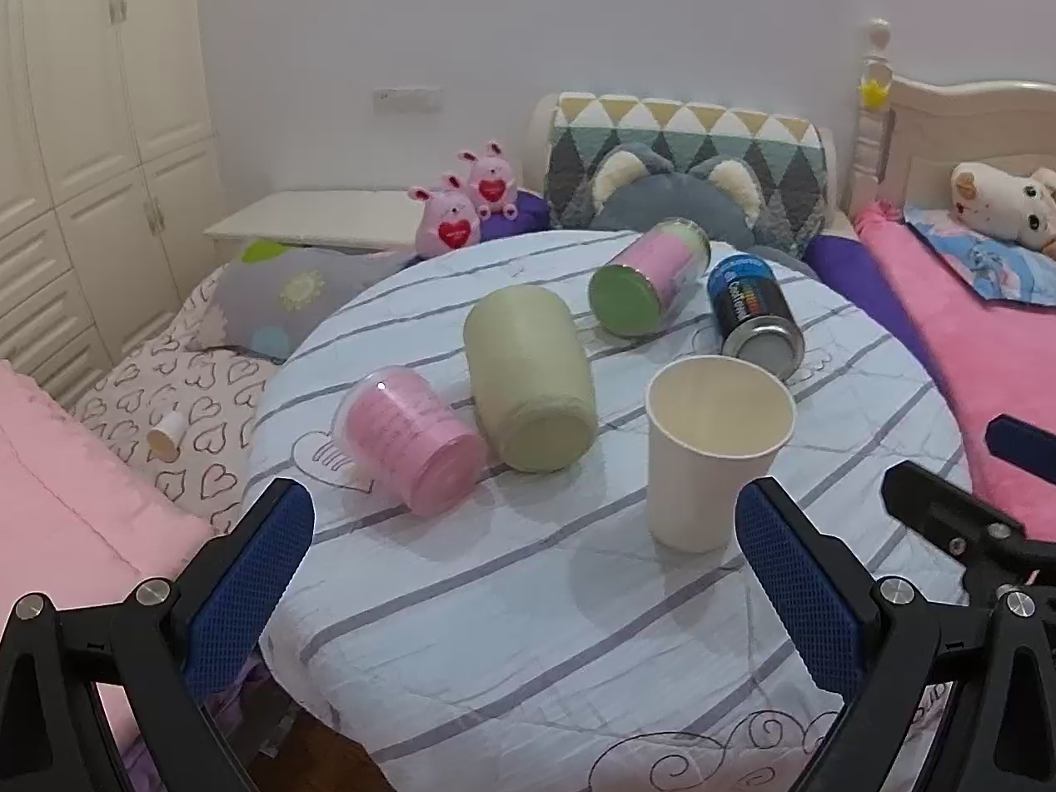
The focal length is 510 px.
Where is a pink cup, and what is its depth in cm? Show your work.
Location: (391, 424)
Opposite edges: (353, 387), (471, 491)
Size in the image = sqrt((471 - 353)^2 + (491 - 387)^2) = 157 px
True size ≈ 8.7 cm
Distance = focal length * true size / size in the image = 510 * 8.7 / 157 = 28.3 cm
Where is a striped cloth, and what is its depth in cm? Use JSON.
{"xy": [566, 690], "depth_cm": 18.3}
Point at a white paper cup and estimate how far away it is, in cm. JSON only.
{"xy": [719, 416], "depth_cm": 25.4}
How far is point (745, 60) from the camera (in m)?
1.05
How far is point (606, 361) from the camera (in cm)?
39.2
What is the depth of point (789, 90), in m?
1.05
